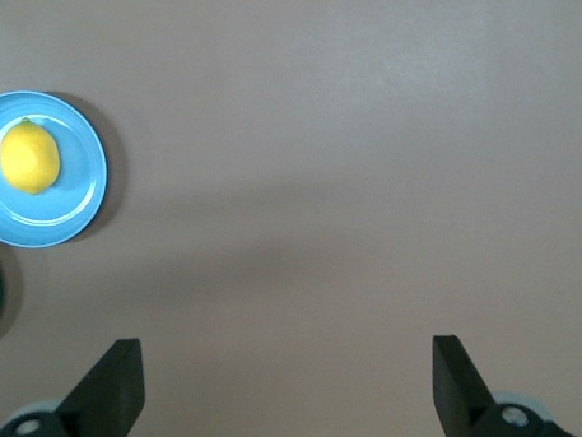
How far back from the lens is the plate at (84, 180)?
approximately 62.6 centimeters
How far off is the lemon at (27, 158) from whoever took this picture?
approximately 57.1 centimeters
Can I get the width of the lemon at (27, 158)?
approximately 7.7 centimeters
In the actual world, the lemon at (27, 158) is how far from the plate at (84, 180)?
approximately 7.4 centimeters
